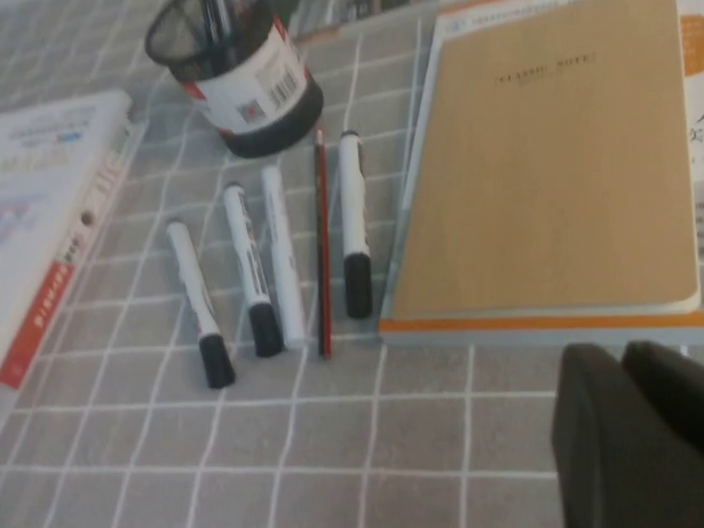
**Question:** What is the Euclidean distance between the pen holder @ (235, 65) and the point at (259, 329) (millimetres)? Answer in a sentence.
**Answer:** As the crow flies, the pen holder @ (235, 65) to the point at (259, 329) is 169 millimetres.

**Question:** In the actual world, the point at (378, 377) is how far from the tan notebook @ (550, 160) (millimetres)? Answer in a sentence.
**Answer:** The tan notebook @ (550, 160) lies at a distance from the point at (378, 377) of about 143 millimetres.

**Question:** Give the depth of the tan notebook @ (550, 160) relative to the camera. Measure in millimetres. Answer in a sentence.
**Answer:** The z-distance from the camera to the tan notebook @ (550, 160) is 359 millimetres.

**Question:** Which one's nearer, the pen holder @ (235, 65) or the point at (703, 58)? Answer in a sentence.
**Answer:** Between the point at (703, 58) and the pen holder @ (235, 65), the nearer to the camera turns out to be the point at (703, 58).

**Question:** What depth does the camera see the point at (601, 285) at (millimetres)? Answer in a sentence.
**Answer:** The point at (601, 285) appears at a camera distance of 310 millimetres.

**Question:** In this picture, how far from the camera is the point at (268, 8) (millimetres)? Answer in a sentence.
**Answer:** The image puts the point at (268, 8) at a depth of 445 millimetres.

